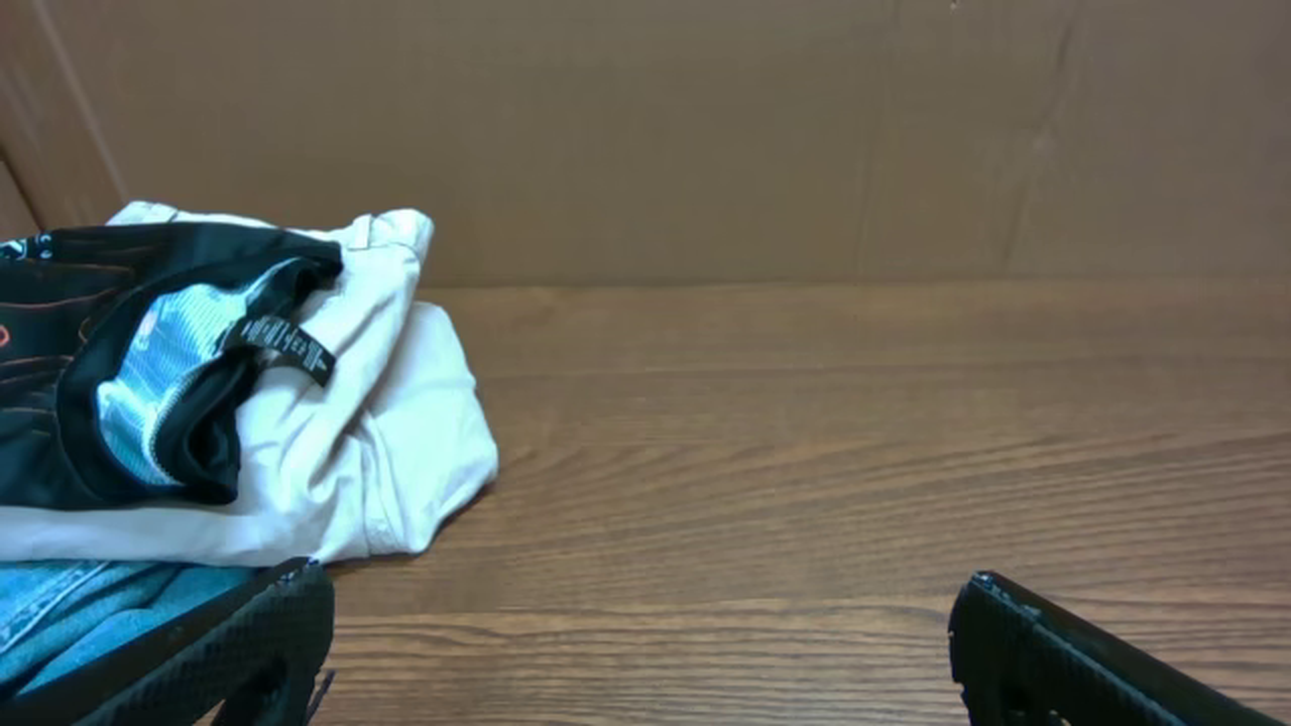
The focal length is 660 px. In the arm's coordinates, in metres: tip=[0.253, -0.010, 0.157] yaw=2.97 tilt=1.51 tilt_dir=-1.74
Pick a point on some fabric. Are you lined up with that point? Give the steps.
Fabric: at (370, 450)
Spot straight below the gripper: below the picture
Gap right in the picture ≈ -0.144 m
Gap up in the picture ≈ 0.208 m
Picture right, in the arm's axes = (cos(yaw), sin(yaw)) = (cos(2.97), sin(2.97)) = (-0.985, 0.171)
Picture up, in the arm's axes = (-sin(yaw), cos(yaw)) = (-0.171, -0.985)
Move = gap right * picture right + gap up * picture up = -0.144 * (-0.985, 0.171) + 0.208 * (-0.171, -0.985) = (0.106, -0.230) m
New position = tip + move = (0.253, -0.010) + (0.106, -0.230) = (0.359, -0.240) m
Length of the move = sqrt(0.106^2 + (-0.230)^2) = 0.253 m
Lined up (within 0.02 m)? 0.253 >= 0.02, so no
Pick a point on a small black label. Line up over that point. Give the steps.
Small black label: at (267, 331)
Spot straight below the gripper: below the picture
Gap right in the picture ≈ -0.182 m
Gap up in the picture ≈ 0.213 m
Picture right, in the arm's axes = (cos(yaw), sin(yaw)) = (cos(2.97), sin(2.97)) = (-0.985, 0.171)
Picture up, in the arm's axes = (-sin(yaw), cos(yaw)) = (-0.171, -0.985)
Move = gap right * picture right + gap up * picture up = -0.182 * (-0.985, 0.171) + 0.213 * (-0.171, -0.985) = (0.143, -0.241) m
New position = tip + move = (0.253, -0.010) + (0.143, -0.241) = (0.396, -0.251) m
Length of the move = sqrt(0.143^2 + (-0.241)^2) = 0.280 m
Lined up before the move (within 0.02 m)? 0.280 >= 0.02, so no
